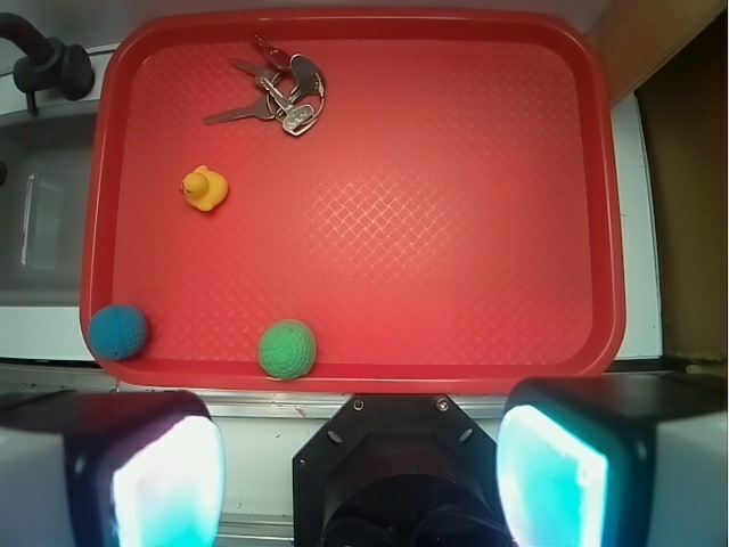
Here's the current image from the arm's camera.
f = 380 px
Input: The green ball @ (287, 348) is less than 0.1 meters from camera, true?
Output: no
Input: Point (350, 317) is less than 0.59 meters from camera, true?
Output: yes
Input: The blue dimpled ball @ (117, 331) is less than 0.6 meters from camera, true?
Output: yes
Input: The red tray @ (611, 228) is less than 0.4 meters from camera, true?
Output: yes
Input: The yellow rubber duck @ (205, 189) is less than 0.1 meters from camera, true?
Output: no
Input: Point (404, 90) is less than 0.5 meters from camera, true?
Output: yes
